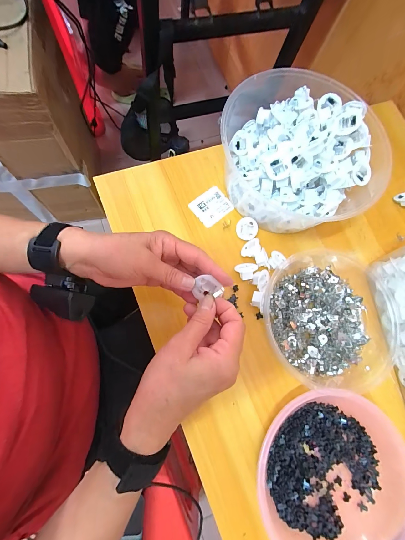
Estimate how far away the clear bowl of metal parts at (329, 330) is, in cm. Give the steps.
Endpoints: (329, 250), (329, 387)
Physical size ≈ 19.3 cm
Size in the image = 387 - 250 = 137 px
Focal length ≈ 250 px
Distance = focal length · physical size / size in the image = 250 · 19.3 / 137 = 35.2 cm
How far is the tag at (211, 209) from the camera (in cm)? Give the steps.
Endpoints: (197, 217), (225, 195)
Physical size ≈ 5.6 cm
Size in the image = √((225 - 197)² + (217 - 195)²) = 36 px
Distance = focal length · physical size / size in the image = 250 · 5.6 / 36 = 38.9 cm
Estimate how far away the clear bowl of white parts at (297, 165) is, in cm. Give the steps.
Endpoints: (223, 150), (391, 150)
Physical size ≈ 24.7 cm
Size in the image = 391 - 223 = 168 px
Distance = focal length · physical size / size in the image = 250 · 24.7 / 168 = 36.8 cm
